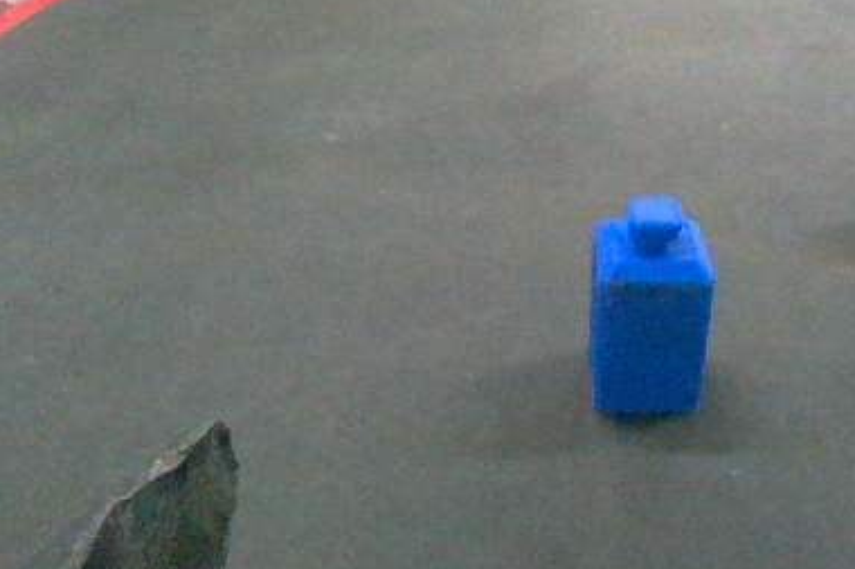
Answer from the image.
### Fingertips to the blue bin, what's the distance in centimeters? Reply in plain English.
Approximately 26.3 cm.

